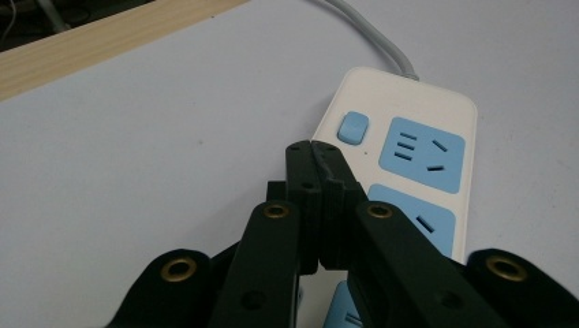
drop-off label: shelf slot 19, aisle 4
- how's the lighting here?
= Dim and a bit grey
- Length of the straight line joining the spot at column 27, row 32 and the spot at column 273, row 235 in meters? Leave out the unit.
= 1.741
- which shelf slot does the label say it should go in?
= It should go in shelf slot 19.
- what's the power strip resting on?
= A plain white surface
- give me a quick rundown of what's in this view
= A black gripper with its jaws closed reaches in from the bottom, over a white power strip with light blue sockets. The strip sits on a plain white surface with a grey cord running out of its far end. There's a light wood-coloured strip along the top left, with a dark area beyond it.
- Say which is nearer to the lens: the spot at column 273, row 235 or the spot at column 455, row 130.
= spot at column 273, row 235
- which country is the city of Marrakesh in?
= Marrakesh is in Morocco.
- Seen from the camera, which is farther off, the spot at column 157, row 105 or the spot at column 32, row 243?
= spot at column 157, row 105
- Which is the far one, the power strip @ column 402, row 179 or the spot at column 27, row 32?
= spot at column 27, row 32
